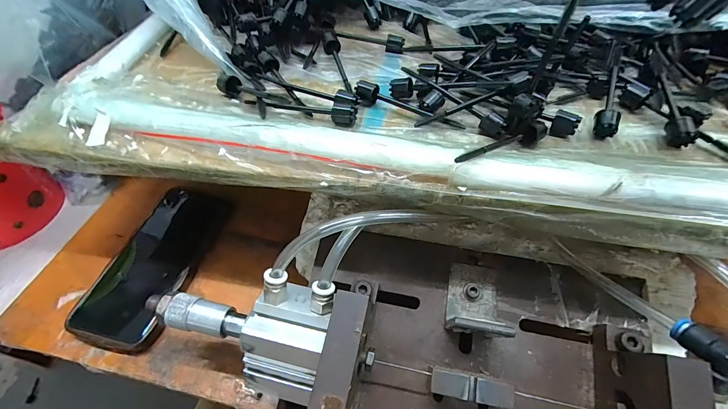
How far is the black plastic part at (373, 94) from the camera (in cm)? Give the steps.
Edge pixels: (357, 98), (464, 125)
Physical span ≈ 8.1 cm
Span in pixels = √((464 - 357)² + (125 - 98)²) = 110 px
Focal length ≈ 340 px
Distance from the camera = focal length × physical span / span in pixels = 340 × 8.1 / 110 = 25.0 cm
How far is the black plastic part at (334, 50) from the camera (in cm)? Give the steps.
Edge pixels: (327, 30), (348, 92)
Physical span ≈ 5.6 cm
Span in pixels = √((348 - 327)² + (92 - 30)²) = 65 px
Distance from the camera = focal length × physical span / span in pixels = 340 × 5.6 / 65 = 29.3 cm
